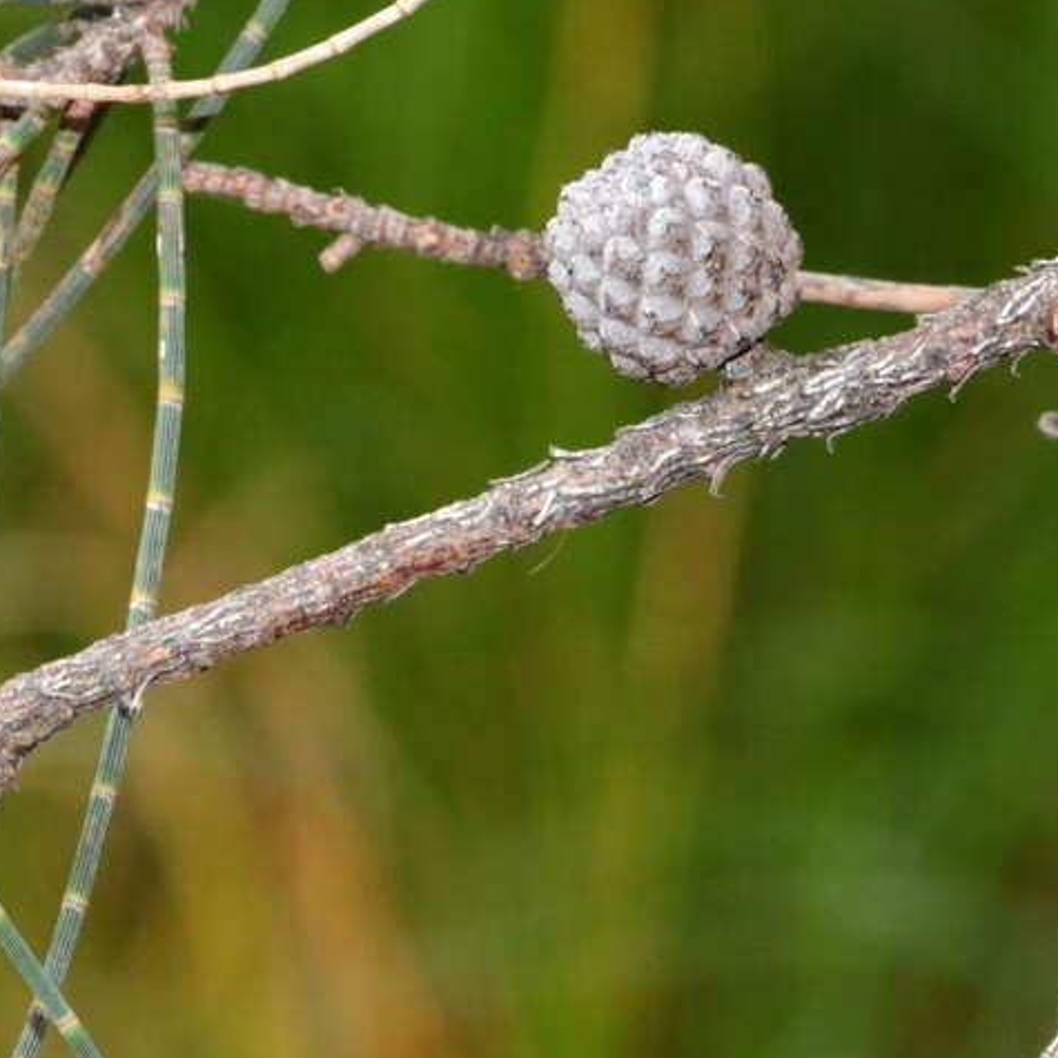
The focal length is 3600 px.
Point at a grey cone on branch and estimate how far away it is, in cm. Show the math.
Position in the image: (671, 257)
Edges: (557, 201), (789, 310)
Size in pixels = √((789 − 557)² + (310 − 201)²) = 256 px
Actual size ≈ 1.4 cm
Depth = focal length × actual size / size in pixels = 3600 × 1.4 / 256 = 19.7 cm
